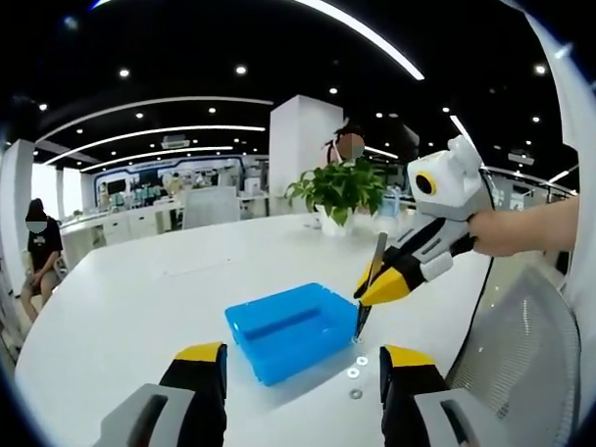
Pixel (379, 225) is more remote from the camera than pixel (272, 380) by 0.637 meters.
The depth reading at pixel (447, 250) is 0.151 meters.
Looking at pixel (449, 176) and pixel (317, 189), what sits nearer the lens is pixel (449, 176).
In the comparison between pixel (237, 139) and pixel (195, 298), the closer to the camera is pixel (195, 298).
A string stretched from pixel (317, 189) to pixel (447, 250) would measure 0.641 meters.
